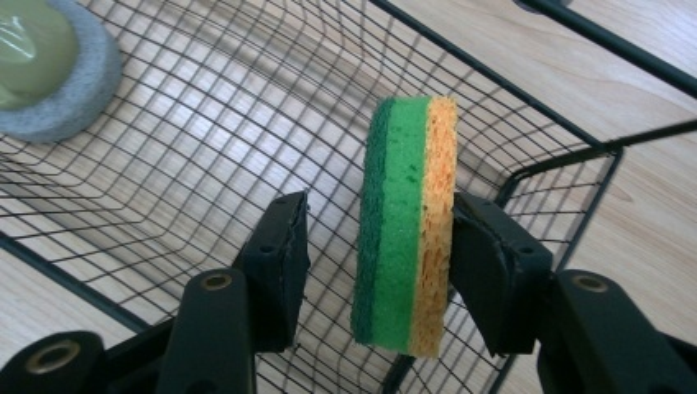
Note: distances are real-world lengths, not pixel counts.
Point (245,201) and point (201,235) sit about 0.030 meters from each other.
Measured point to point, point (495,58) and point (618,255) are 0.137 meters apart.
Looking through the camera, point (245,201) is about 0.199 meters away.
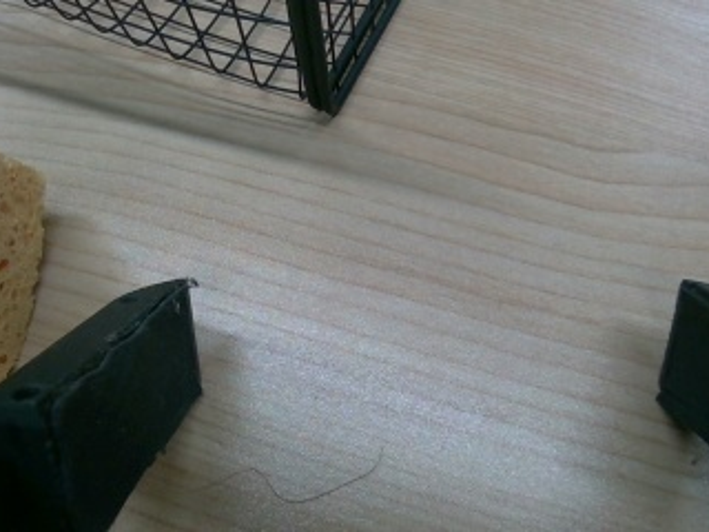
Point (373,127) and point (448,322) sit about 0.056 meters from each other.
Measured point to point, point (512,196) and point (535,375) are 0.043 meters apart.
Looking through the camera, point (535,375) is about 0.093 meters away.
